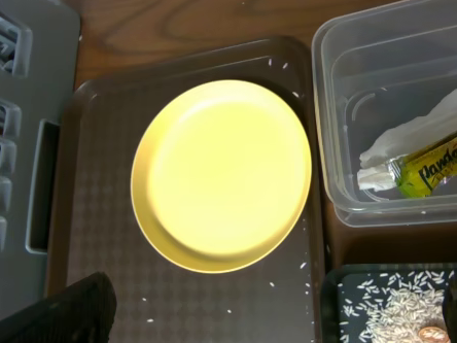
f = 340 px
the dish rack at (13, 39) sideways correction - left: 28.9 cm
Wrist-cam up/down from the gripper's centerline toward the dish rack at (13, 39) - up
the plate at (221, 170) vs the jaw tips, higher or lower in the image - higher
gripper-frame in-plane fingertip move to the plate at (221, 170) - left: 5.4 cm and down: 5.8 cm
